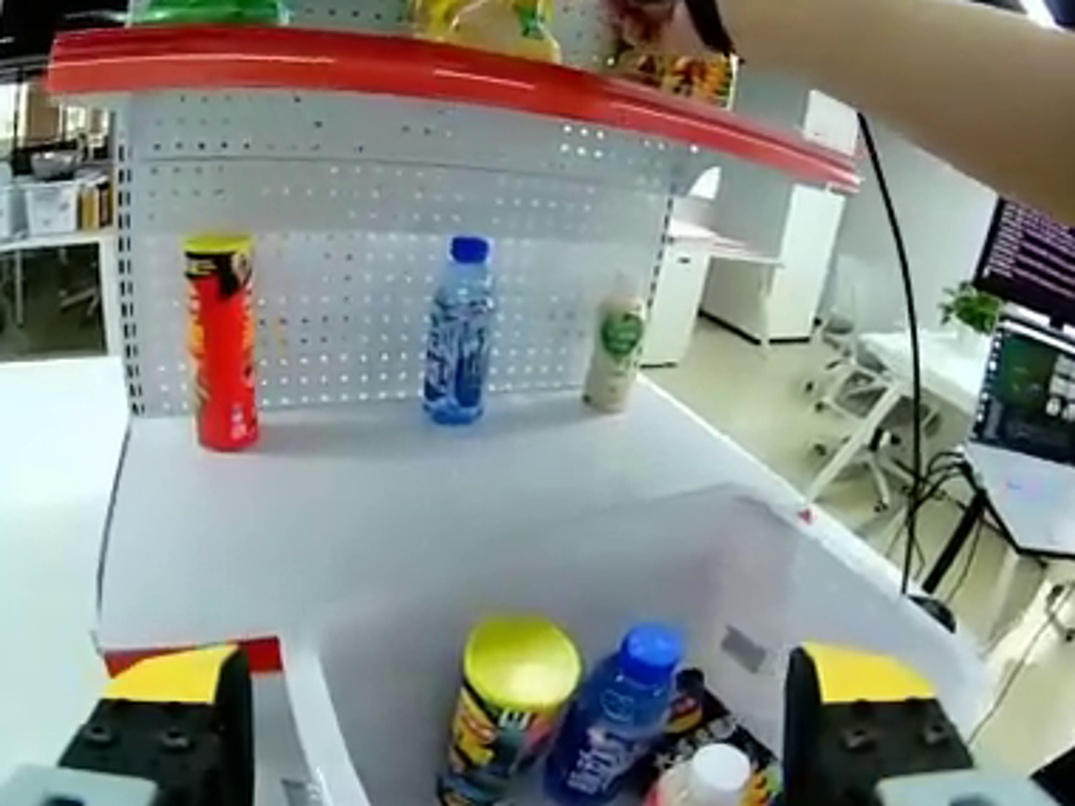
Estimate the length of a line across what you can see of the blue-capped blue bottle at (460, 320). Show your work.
Actual size ≈ 21.0 cm
Edges: (450, 423), (470, 235)
Size in the image = √((470 − 450)² + (423 − 235)²) = 189 px
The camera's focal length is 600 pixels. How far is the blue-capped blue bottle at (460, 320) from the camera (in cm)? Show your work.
Depth = focal length × actual size / size in the image = 600 × 21.0 / 189 = 66.7 cm
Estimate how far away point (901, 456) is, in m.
2.600
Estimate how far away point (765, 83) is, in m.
4.034
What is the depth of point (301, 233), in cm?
61.0
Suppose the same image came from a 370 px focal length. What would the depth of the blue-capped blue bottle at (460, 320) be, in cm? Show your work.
Depth = focal length × actual size / size in the image = 370 × 21.0 / 189 = 41.1 cm
